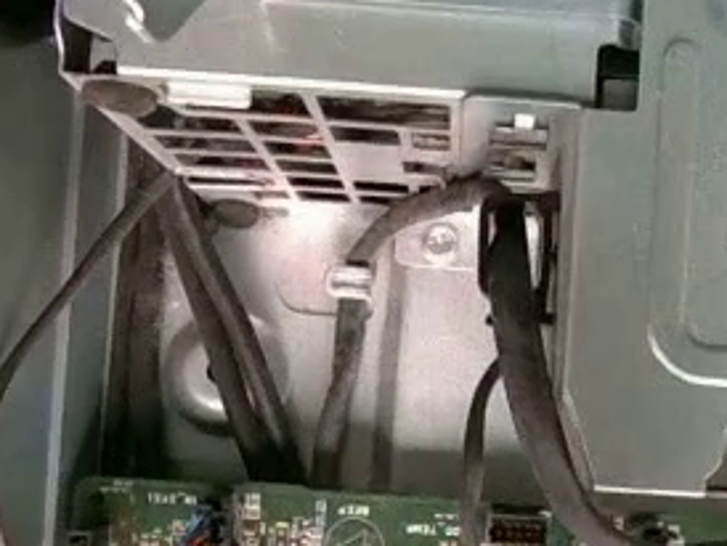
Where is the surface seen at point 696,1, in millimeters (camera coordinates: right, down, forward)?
(46, -37, 145)

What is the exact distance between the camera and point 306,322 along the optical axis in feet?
0.805

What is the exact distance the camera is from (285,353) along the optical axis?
24.4cm

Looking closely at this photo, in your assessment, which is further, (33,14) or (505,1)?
(33,14)

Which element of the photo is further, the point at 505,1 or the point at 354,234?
the point at 354,234

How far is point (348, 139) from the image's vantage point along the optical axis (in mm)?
181

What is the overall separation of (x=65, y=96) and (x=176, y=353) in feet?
0.196

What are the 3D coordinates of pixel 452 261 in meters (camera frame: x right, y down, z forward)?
(0.020, -0.002, 0.239)

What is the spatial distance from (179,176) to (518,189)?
0.076m

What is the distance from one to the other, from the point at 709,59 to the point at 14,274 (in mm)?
130

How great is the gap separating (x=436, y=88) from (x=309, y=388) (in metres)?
0.109

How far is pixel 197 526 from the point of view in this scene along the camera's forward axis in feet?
0.672

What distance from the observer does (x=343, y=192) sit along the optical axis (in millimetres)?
223

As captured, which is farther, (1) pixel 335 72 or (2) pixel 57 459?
(2) pixel 57 459

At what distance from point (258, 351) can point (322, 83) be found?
0.096 metres

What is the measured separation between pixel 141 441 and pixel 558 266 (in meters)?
0.125

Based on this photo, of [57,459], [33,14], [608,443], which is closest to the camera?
[608,443]

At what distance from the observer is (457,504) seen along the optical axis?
220 millimetres

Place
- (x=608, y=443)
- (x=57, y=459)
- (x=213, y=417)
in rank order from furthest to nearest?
1. (x=213, y=417)
2. (x=57, y=459)
3. (x=608, y=443)

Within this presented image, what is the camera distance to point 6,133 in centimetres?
19.9

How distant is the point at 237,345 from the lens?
23.5 centimetres

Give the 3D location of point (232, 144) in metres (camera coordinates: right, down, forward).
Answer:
(-0.023, -0.022, 0.193)

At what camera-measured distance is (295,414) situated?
241 mm
